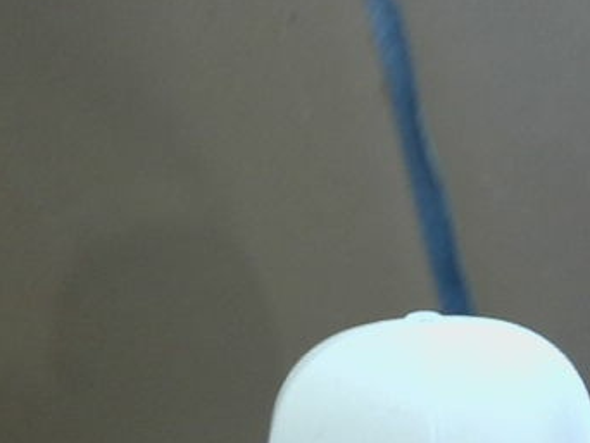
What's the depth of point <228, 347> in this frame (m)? about 0.225 metres
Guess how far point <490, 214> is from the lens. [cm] about 23.2 centimetres
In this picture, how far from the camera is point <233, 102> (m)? about 0.227 metres
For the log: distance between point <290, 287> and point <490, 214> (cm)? about 6.2 centimetres
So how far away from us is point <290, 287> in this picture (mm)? about 227 millimetres
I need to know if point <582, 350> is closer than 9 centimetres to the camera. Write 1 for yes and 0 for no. 0
